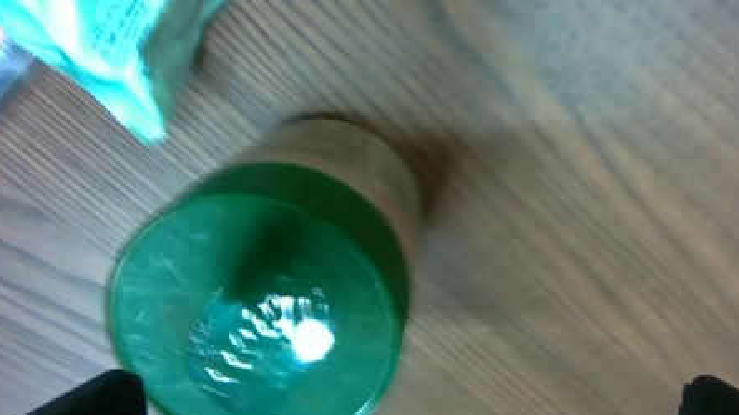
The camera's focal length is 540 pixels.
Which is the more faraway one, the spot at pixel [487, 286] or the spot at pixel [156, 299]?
The spot at pixel [487, 286]
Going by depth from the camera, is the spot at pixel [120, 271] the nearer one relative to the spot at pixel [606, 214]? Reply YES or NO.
YES
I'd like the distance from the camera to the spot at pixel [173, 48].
Roughly 6.6 inches
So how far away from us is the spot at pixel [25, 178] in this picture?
Roughly 8.3 inches
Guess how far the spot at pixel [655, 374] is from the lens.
Roughly 8.0 inches
